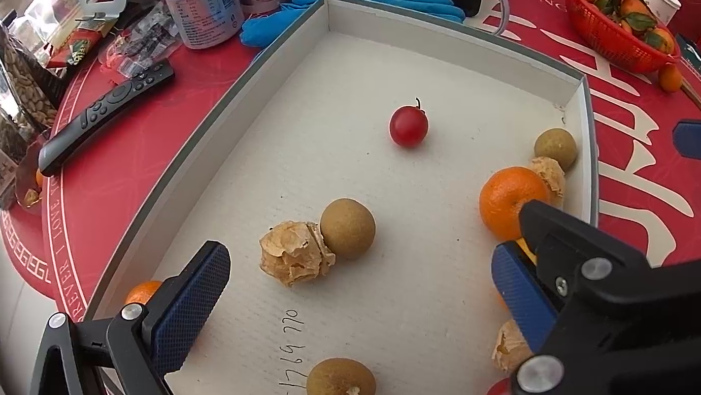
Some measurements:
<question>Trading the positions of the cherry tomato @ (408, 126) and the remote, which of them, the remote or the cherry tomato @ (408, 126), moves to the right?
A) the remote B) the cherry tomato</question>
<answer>A</answer>
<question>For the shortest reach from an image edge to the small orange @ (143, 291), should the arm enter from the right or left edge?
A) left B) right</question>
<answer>A</answer>
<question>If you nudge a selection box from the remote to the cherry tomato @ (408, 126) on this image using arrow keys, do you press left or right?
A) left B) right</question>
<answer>B</answer>
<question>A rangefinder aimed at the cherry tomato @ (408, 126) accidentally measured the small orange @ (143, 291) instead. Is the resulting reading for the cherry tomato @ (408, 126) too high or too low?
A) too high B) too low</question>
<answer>B</answer>
